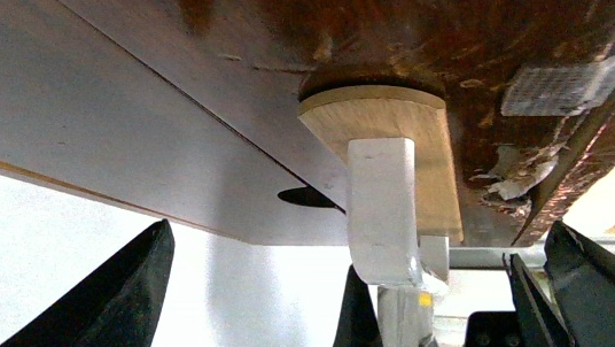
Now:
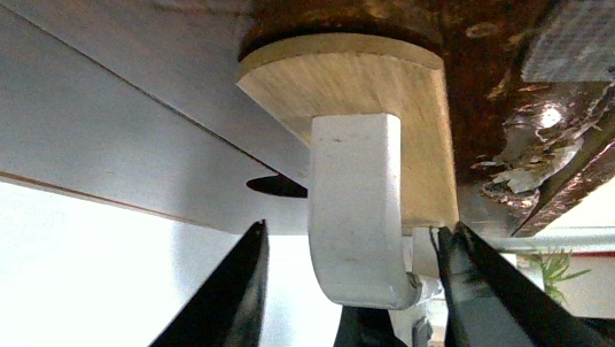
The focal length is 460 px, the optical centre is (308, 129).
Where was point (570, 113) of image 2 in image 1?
[541, 137]
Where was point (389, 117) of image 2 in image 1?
[406, 140]
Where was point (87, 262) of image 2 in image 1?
hidden
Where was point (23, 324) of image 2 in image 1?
hidden
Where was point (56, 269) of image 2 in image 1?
hidden
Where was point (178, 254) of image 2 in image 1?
[205, 263]
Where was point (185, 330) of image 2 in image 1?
on the gripper
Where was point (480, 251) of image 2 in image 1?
on the gripper
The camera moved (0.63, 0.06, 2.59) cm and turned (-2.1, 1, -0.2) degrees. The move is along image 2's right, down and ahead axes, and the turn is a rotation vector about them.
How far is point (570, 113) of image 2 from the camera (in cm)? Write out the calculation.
In image 1: (541, 137)
Lens distortion: small
Corrected for the turn = (541, 137) rotated by (2.1, -1, 0.2) degrees = (531, 121)
Parallax in x = 531 − 570 = -39 px
Pixels from centre = 531 − 308 = 223 px
Depth = (focal length × move right − pixels from centre × move ahead) ÷ parallax = (460 × 0.63 − 223 × 2.59) ÷ (-39) = (289.8 − 577.57) ÷ (-39) = -287.77 ÷ (-39) = 7.4 cm
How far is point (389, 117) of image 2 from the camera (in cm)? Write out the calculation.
In image 1: (406, 140)
Lens distortion: small
Corrected for the turn = (406, 140) rotated by (2.1, -1, 0.2) degrees = (398, 123)
Parallax in x = 398 − 389 = 9 px, too small to triangulate
Depth by eye ≈ 6.8 cm
